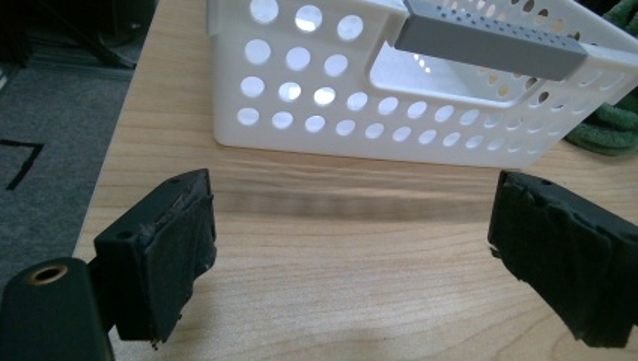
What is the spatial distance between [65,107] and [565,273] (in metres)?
1.210

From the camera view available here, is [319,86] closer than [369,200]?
Yes

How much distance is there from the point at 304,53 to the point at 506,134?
12.1 centimetres

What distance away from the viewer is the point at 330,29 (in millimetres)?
115

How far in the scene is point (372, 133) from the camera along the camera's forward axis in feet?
0.524

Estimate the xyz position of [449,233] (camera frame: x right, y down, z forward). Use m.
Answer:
(0.063, 0.026, 0.158)

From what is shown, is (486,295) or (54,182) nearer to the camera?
(486,295)

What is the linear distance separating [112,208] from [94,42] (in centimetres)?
118.3

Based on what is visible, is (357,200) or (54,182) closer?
(357,200)

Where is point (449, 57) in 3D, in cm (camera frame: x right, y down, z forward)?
(4.6, -4.4, 11.6)

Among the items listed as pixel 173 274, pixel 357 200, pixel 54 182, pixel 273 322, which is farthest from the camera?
pixel 54 182

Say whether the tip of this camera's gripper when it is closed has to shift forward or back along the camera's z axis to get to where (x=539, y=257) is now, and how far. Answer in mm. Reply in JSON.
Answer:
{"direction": "back", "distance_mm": 34}

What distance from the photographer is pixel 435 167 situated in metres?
0.189

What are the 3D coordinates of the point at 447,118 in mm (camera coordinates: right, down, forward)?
(62, -30, 158)

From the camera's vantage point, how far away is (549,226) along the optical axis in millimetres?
75

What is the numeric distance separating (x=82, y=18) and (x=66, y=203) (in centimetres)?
64.1

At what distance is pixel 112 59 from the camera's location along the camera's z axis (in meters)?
1.062

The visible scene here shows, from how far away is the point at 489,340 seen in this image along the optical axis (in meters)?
0.127

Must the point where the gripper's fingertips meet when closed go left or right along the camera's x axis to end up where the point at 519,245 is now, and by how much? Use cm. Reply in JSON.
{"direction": "right", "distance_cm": 4.3}

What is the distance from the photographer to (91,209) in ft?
0.394

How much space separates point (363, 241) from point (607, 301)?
0.285 ft

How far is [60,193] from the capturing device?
78.0cm

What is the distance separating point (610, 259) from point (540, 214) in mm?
17

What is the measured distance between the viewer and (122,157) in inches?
5.43

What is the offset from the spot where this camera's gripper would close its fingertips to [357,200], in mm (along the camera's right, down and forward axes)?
(9, 2, 43)

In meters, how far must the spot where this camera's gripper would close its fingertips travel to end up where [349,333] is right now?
0.047

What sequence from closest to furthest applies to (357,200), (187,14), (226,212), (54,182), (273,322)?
(273,322)
(226,212)
(357,200)
(187,14)
(54,182)
